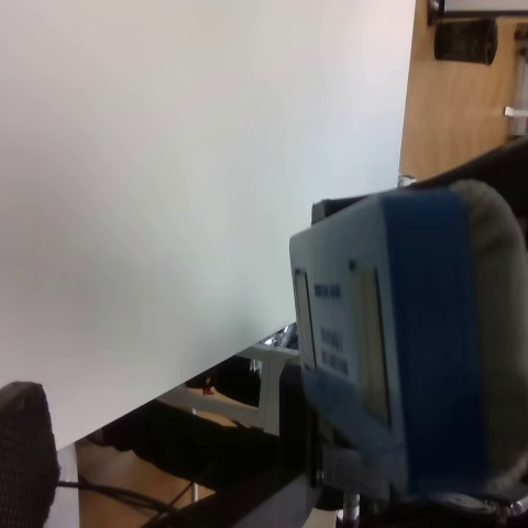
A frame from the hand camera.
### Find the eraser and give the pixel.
x=428, y=342

